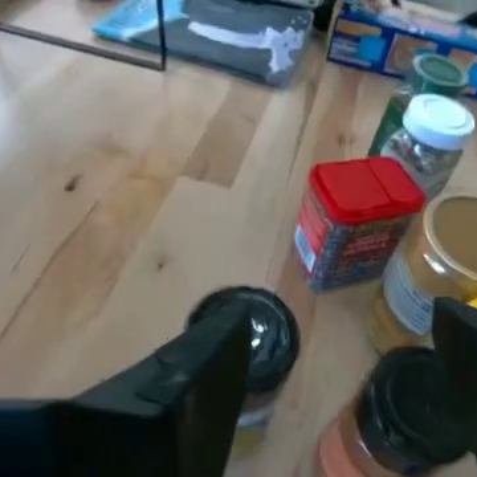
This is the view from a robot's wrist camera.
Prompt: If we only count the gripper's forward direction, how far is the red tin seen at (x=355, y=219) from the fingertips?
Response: About 14cm

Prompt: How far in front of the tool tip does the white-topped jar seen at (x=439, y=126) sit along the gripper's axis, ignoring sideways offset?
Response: About 18cm

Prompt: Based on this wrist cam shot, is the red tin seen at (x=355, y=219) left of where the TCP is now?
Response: No

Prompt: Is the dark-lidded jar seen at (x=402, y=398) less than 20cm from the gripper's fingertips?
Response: Yes

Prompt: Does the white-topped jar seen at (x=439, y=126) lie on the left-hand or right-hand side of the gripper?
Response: Right

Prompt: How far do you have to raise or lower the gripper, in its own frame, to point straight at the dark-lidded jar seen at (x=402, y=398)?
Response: Down by 5cm

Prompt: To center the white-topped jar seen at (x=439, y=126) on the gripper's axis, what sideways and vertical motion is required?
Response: Right by 8cm / up by 3cm

